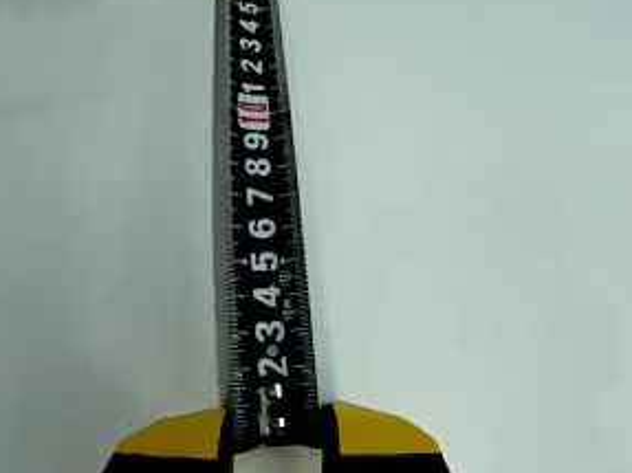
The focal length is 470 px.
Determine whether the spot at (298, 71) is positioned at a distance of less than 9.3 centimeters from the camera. Nope.
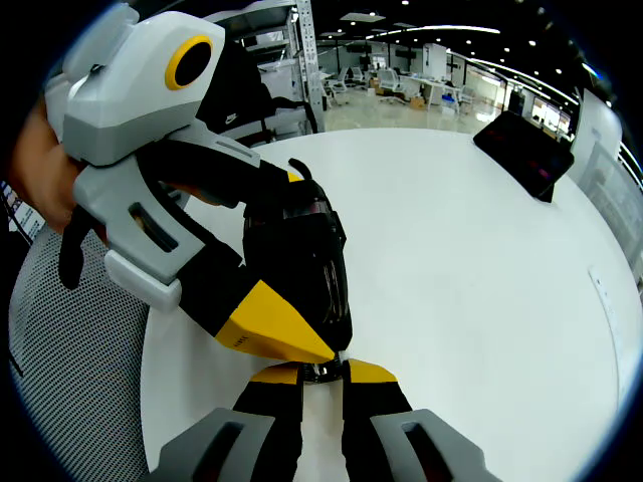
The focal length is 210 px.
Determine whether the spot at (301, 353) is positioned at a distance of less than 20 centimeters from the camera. Yep.
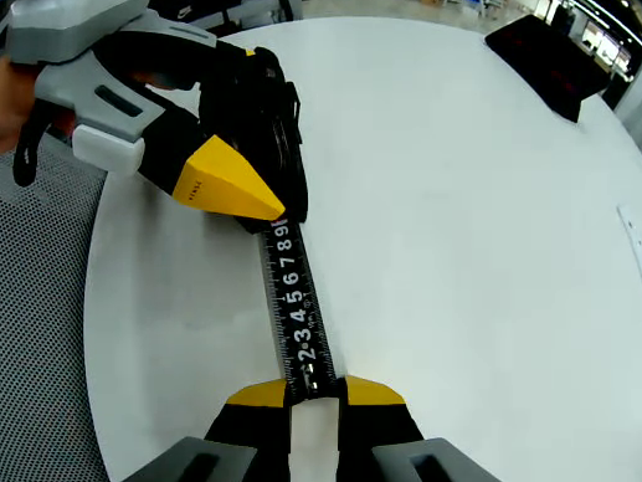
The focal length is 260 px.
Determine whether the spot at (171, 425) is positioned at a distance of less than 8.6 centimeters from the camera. Nope.
